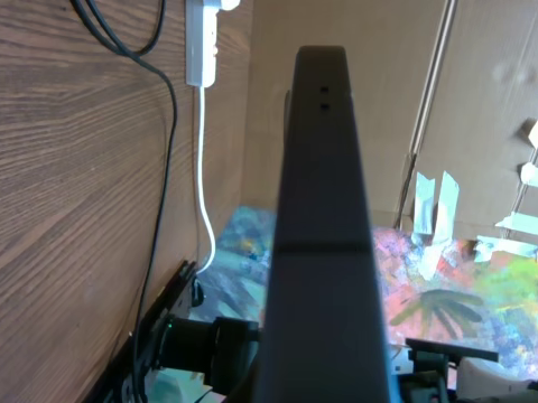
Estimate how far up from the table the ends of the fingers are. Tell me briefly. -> I'd estimate 20.4 cm.
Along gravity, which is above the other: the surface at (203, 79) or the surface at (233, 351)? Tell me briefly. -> It's the surface at (233, 351).
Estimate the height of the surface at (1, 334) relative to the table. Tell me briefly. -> It's 0.0 cm up.
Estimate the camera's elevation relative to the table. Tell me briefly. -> The camera is at 19.9 cm.
